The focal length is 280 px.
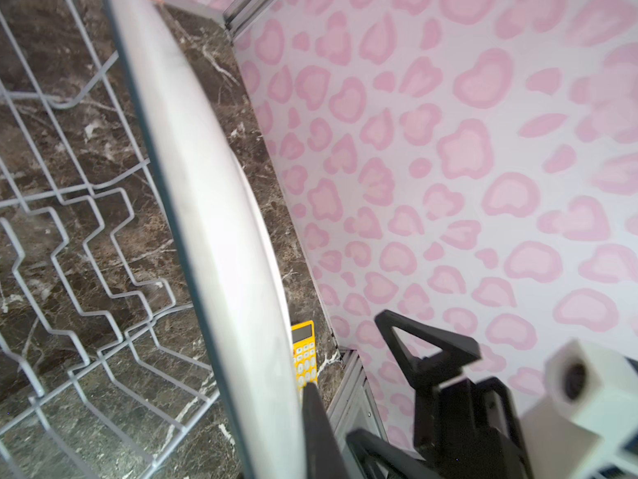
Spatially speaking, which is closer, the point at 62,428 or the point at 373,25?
the point at 62,428

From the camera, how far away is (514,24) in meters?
0.401

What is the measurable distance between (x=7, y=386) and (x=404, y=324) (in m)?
0.321

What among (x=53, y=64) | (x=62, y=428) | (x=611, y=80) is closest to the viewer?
(x=62, y=428)

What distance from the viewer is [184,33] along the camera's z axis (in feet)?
1.340

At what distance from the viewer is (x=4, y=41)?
8.97 inches

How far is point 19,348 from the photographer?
0.203 m

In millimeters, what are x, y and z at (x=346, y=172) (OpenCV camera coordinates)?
(51, -126, 566)

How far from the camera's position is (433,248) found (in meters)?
0.545

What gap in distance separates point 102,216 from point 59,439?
0.629 feet

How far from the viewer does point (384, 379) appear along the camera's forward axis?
688 mm

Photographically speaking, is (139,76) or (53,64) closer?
(139,76)

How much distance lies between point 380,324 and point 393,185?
35.1 centimetres

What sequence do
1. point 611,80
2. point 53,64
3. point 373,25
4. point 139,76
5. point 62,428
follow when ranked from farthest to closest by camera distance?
1. point 373,25
2. point 611,80
3. point 53,64
4. point 62,428
5. point 139,76

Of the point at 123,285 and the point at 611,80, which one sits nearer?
the point at 123,285

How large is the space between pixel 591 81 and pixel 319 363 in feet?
1.864

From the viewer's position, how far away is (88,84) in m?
0.271

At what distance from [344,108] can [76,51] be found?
40.0cm

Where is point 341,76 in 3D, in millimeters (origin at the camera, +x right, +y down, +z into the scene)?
(38, -276, 510)

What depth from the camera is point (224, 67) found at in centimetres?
47.0

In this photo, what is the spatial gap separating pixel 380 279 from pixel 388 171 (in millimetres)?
217

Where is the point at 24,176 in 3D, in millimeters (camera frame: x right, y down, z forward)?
(-267, -53, 223)

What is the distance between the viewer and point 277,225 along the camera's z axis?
516 mm
